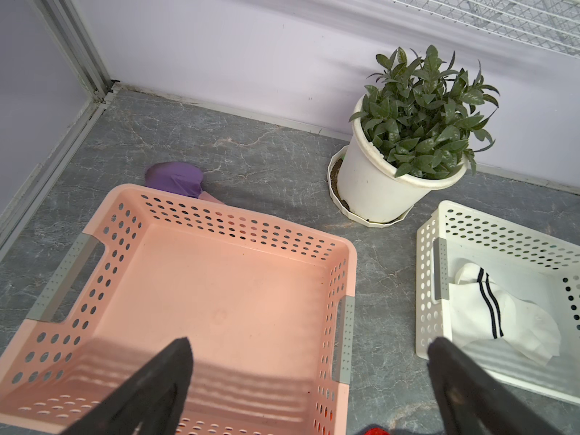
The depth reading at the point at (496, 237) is 40 cm.
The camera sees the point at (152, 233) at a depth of 36 cm.
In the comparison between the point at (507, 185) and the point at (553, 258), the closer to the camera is the point at (553, 258).
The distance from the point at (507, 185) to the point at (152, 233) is 70 cm.
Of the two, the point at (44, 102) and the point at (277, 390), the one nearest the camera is the point at (277, 390).
